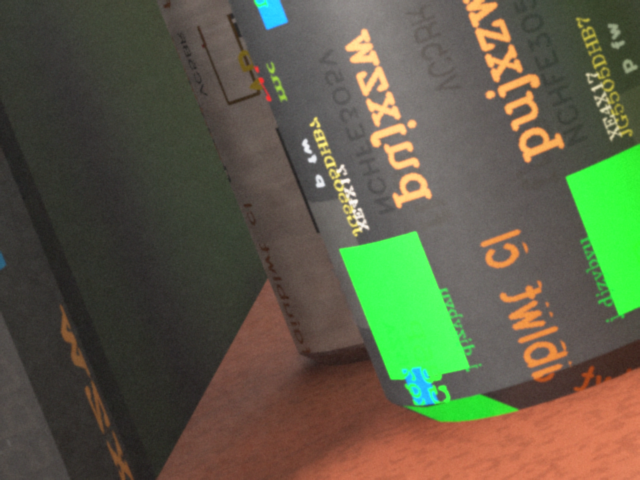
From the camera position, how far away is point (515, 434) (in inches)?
16.16

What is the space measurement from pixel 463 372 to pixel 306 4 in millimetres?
71

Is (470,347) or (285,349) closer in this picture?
(470,347)

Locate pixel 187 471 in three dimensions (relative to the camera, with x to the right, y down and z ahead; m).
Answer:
(-0.027, 0.048, 0.493)

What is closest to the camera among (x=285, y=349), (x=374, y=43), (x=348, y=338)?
(x=374, y=43)

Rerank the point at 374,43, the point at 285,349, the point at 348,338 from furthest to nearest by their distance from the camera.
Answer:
the point at 285,349
the point at 348,338
the point at 374,43

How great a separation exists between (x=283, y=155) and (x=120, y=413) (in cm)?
7.2

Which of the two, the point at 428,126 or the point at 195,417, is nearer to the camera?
the point at 428,126

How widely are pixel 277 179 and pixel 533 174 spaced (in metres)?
0.128

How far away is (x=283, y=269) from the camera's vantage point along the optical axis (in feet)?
1.781

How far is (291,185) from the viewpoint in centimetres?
53.0

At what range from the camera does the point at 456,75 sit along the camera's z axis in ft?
1.348

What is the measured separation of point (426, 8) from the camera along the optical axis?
409mm

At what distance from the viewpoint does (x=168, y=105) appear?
2.275 feet

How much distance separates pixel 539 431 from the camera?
1.331 feet

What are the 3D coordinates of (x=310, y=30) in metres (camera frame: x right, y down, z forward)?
(-0.002, -0.037, 0.419)

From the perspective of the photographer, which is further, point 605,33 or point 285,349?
point 285,349

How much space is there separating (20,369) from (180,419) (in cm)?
14.0

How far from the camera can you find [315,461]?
453 mm

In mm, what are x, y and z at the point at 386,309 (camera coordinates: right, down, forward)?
(12, 13, 432)

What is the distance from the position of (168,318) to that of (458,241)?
17.0 cm

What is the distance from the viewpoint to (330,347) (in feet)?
1.771

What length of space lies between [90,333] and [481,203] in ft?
0.373
